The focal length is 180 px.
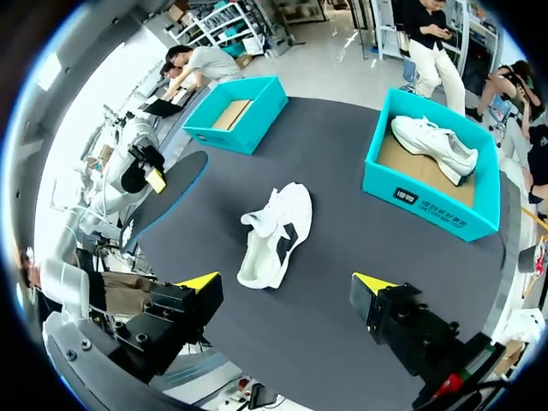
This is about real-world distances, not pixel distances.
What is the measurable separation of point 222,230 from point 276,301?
28.5 cm

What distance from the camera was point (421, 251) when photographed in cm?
35.3

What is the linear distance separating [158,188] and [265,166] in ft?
1.25

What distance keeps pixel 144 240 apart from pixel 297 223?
861mm

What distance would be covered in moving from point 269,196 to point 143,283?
4.562ft

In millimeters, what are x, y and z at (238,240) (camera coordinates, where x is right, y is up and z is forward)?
(-150, -90, 532)

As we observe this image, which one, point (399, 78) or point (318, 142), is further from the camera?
point (399, 78)

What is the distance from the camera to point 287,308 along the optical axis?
42.3 cm

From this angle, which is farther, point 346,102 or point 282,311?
point 346,102

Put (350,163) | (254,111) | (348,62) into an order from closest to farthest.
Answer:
(350,163)
(254,111)
(348,62)

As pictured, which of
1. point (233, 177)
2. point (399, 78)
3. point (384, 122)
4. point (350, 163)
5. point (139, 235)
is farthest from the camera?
point (399, 78)

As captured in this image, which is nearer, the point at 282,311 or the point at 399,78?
the point at 282,311

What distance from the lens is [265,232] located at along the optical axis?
363mm

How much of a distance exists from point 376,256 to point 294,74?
2.58m

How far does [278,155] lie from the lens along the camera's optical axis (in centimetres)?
57.7

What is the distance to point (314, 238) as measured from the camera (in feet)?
1.50

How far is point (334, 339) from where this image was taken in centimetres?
35.8

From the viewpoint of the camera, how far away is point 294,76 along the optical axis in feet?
6.50

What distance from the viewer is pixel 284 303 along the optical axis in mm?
429

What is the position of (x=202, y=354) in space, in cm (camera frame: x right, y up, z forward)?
(-46.1, -77.7, 66.1)

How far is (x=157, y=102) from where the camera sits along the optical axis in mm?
892

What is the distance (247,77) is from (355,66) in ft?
5.77

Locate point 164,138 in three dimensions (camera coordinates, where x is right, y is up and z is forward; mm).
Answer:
(-895, 529, 1014)
